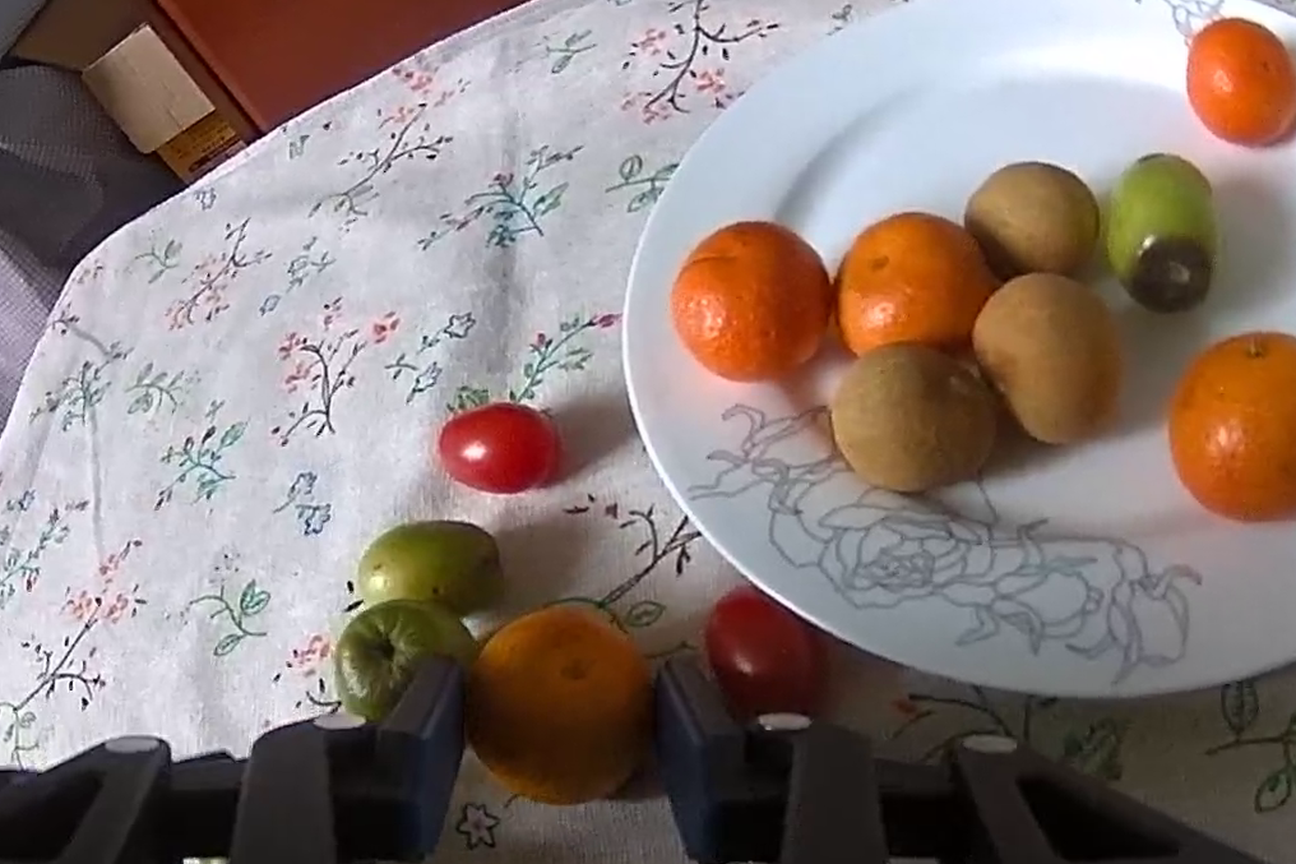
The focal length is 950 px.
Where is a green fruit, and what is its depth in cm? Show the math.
Location: (443, 564)
Edge pixels: (362, 557), (502, 572)
Apparent size = sqrt((502 - 362)^2 + (572 - 557)^2) = 141 px
True size ≈ 3.0 cm
Distance = focal length * true size / apparent size = 950 * 3.0 / 141 = 20.2 cm
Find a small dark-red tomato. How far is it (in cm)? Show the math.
Location: (493, 448)
Edge pixels: (499, 403), (499, 493)
Apparent size = 493 - 403 = 90 px
True size ≈ 2.0 cm
Distance = focal length * true size / apparent size = 950 * 2.0 / 90 = 21.1 cm
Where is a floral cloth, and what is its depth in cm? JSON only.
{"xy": [237, 391], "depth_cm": 30.8}
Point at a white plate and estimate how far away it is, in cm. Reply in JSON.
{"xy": [1074, 576], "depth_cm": 14.1}
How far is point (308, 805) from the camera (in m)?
0.079
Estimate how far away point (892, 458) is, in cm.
15.9
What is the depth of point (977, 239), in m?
0.176
